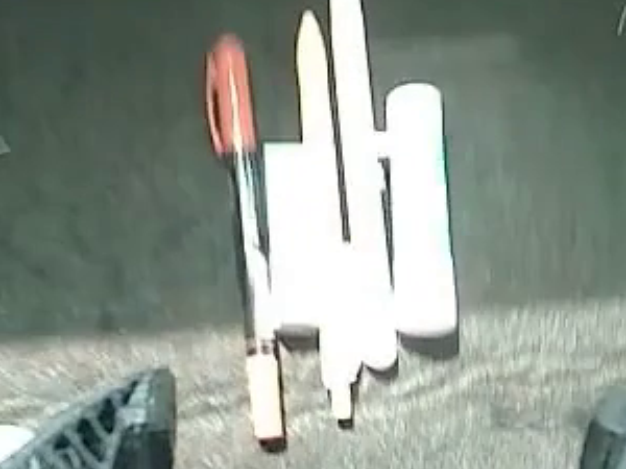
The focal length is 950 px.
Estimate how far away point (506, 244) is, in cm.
30.7
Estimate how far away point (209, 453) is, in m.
0.283
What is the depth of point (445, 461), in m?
0.285
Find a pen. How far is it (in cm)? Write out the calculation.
Pixel: (230, 111)
Endpoints: (220, 38), (279, 447)
Apparent span = √((279 - 220)² + (447 - 38)²) = 413 px
Real span ≈ 13.9 cm
Distance = focal length · real span / apparent span = 950 · 13.9 / 413 = 32.0 cm
